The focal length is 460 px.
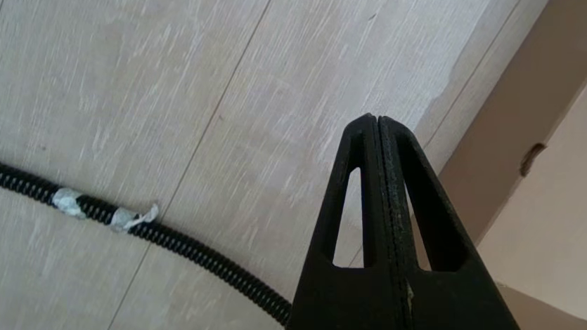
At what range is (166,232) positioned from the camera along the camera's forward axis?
18.02 inches

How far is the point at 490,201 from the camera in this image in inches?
13.98

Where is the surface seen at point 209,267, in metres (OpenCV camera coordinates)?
(-0.081, 0.099, 0.456)

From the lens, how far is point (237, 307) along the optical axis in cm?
50.6

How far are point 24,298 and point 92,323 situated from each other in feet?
0.235

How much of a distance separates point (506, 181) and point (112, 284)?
0.401 metres

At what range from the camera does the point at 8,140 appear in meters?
0.444

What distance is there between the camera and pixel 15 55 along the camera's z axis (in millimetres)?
422

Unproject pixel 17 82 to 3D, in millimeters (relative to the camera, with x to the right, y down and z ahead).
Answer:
(-246, -74, 428)

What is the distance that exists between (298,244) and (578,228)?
300 mm

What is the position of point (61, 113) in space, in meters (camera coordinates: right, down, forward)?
(-0.211, -0.048, 0.437)

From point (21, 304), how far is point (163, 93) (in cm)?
27.4

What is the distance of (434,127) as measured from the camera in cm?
44.6

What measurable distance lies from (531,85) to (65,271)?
485 millimetres

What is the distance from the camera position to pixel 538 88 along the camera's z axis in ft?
1.170

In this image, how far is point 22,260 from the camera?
48.7 cm

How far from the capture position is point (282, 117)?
0.443 meters

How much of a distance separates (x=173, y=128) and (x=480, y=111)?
11.81 inches
